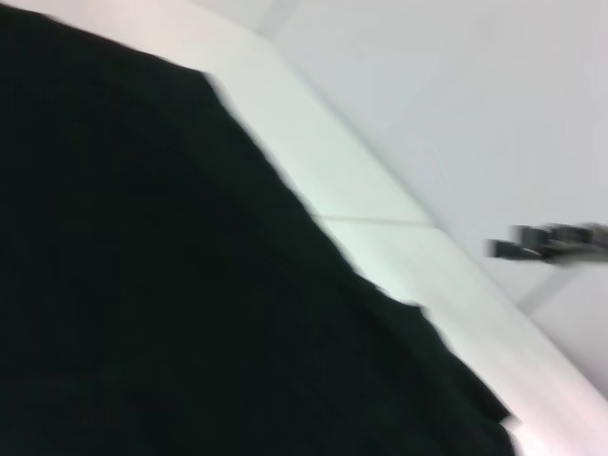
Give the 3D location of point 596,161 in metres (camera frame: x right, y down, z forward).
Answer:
(0.450, -0.107, 0.882)

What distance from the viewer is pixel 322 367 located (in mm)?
466

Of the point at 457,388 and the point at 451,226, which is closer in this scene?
the point at 457,388

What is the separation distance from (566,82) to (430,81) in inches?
8.86

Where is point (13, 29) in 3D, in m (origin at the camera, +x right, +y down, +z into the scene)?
(-0.274, -0.195, 0.565)

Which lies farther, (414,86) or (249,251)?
(414,86)

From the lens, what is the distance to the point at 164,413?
0.336 meters

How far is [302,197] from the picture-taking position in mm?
719

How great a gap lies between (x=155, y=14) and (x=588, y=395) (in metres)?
0.840

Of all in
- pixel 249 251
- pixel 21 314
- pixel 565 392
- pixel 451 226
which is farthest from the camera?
pixel 451 226

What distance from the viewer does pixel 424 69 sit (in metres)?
1.043

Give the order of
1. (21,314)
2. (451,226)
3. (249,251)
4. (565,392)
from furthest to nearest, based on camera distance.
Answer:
1. (451,226)
2. (565,392)
3. (249,251)
4. (21,314)

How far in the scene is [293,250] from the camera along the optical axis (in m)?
0.588

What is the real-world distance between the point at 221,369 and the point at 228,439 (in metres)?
0.054

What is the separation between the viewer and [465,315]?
76.6 centimetres

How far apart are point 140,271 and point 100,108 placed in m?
0.215

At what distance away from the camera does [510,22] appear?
0.956 meters

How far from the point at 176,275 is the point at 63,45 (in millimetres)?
320

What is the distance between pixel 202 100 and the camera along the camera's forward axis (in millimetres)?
736

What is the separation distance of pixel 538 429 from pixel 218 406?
425mm

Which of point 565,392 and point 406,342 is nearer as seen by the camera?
point 406,342

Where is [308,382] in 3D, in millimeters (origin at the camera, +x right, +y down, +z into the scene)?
(8, 115, 440)

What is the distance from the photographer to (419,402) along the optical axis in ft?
1.669
